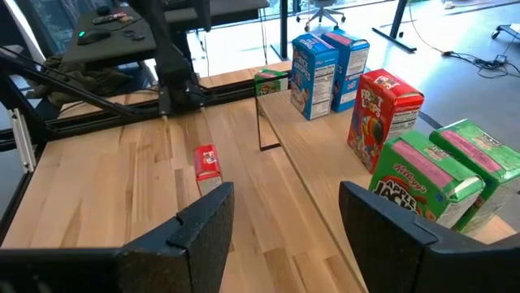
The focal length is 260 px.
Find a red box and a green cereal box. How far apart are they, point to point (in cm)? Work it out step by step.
Red box: pixel (388, 101), depth: about 30.1 cm
Green cereal box: pixel (423, 180), depth: about 21.7 cm
Gap across the image: about 8.1 cm
Depth gap = 30.1 - 21.7 = 8.4 cm
Straight-line distance = sqrt(gap across the image^2 + depth gap^2) = sqrt(8.1^2 + 8.4^2) = 11.7 cm
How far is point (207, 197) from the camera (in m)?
0.090
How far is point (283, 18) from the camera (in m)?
2.691
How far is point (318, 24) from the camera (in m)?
3.496
